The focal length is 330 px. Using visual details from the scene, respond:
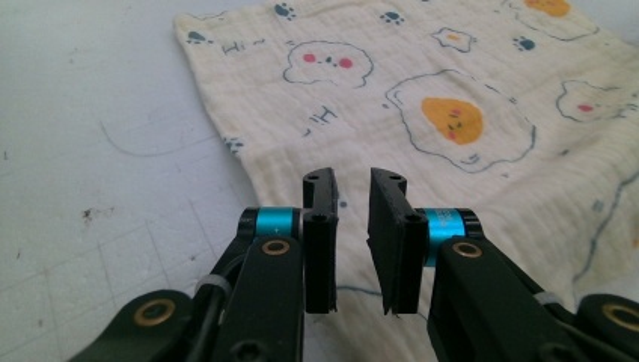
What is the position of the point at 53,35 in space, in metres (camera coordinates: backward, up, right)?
(-0.206, 0.092, -0.169)

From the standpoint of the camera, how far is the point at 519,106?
0.203 metres

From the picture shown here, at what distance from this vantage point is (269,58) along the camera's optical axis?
20.9cm

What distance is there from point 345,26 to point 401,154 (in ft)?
0.386

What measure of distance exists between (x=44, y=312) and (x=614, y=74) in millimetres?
351

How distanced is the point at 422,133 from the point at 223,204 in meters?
0.114

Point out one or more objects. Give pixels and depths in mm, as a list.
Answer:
- cream cloth [483,136]: 186 mm

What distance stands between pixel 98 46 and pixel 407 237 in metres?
0.226

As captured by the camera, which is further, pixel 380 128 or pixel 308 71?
pixel 308 71

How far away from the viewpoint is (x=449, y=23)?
0.249 metres

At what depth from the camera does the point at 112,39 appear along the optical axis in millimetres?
207

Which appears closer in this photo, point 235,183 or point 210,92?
point 235,183

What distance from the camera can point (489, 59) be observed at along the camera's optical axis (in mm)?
227

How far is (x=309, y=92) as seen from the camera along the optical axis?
19.4 cm

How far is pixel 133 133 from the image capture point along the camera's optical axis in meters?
0.168

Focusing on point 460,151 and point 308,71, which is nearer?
point 460,151

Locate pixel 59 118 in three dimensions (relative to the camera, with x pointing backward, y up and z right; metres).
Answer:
(-0.170, 0.033, -0.136)

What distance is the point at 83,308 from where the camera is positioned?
4.79 inches
